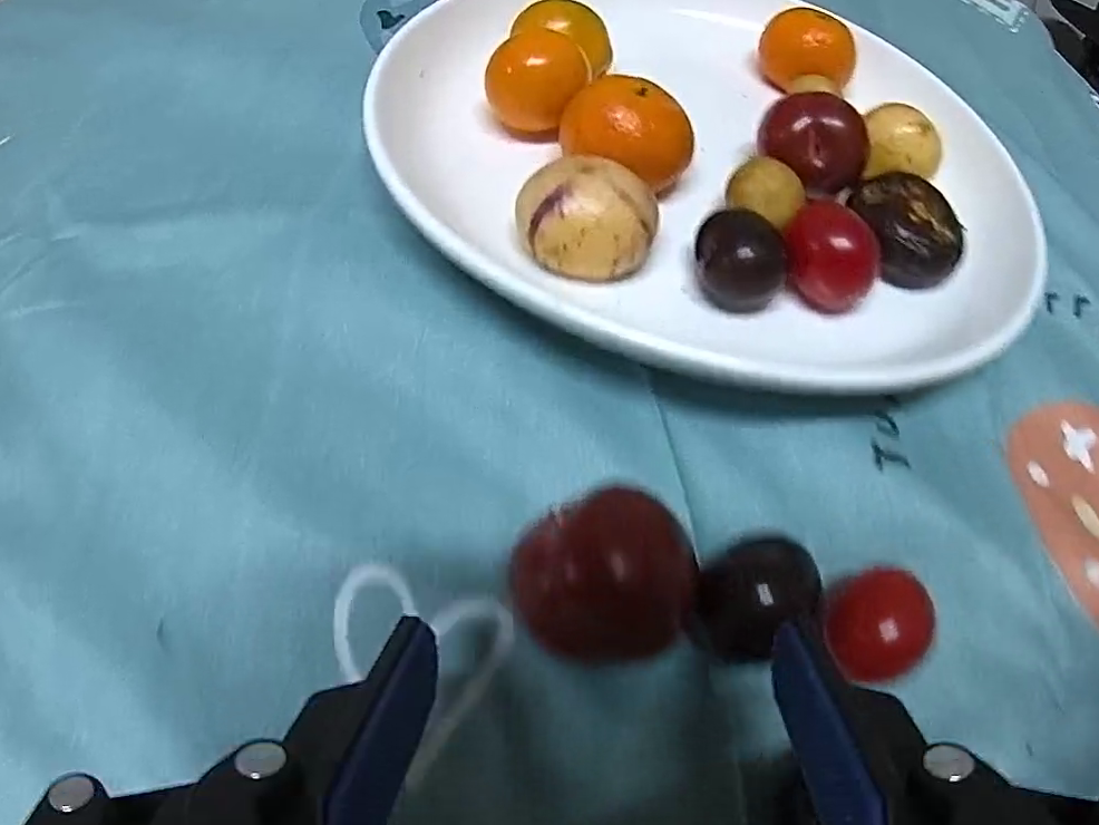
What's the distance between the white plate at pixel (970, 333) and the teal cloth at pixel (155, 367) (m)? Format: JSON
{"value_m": 0.246}
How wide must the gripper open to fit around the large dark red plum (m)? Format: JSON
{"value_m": 0.038}
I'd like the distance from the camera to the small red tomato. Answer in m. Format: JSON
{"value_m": 0.190}
